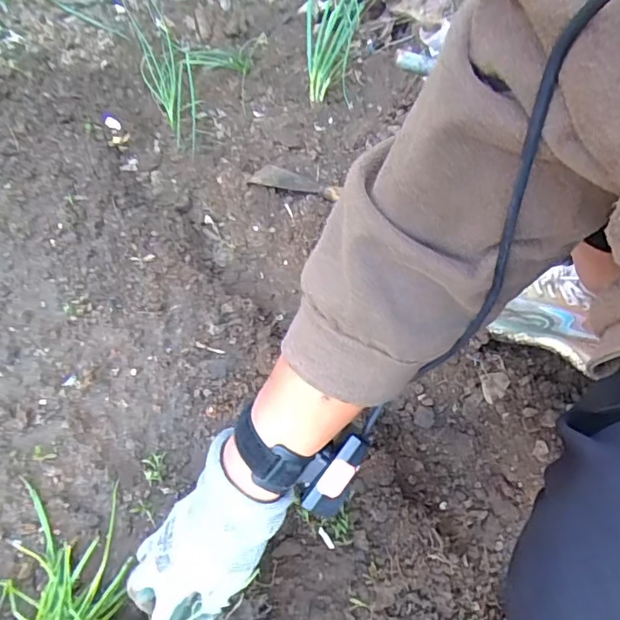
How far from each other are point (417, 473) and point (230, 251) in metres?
0.390

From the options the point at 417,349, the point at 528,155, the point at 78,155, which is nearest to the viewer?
the point at 528,155

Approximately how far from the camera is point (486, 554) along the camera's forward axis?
0.543 m

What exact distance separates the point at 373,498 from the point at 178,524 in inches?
8.43

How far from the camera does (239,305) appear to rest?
68.6 centimetres

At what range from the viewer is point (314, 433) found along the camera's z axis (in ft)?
1.187

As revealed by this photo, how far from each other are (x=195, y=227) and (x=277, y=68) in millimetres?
386

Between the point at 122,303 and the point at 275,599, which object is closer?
the point at 275,599

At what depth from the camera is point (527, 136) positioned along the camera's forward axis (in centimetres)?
21.3

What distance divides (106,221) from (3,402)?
0.286m

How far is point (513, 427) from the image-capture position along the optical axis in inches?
23.12

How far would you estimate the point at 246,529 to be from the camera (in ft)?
1.218

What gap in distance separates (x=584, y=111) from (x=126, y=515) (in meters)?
0.534

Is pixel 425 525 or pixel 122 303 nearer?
pixel 425 525

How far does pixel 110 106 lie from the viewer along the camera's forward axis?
91.0 centimetres

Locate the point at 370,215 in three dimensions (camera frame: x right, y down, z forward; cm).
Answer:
(3.3, -5.1, 29.0)

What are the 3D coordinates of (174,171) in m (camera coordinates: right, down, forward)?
(-0.207, -0.211, 0.824)

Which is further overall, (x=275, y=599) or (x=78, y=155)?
(x=78, y=155)

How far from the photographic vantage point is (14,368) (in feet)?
2.161

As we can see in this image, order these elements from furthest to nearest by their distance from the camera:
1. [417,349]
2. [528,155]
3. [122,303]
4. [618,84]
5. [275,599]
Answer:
[122,303]
[275,599]
[417,349]
[528,155]
[618,84]

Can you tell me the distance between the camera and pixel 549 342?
64.2 cm

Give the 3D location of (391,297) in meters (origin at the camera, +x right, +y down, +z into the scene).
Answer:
(0.047, -0.007, 0.306)

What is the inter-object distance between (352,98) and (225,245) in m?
0.379
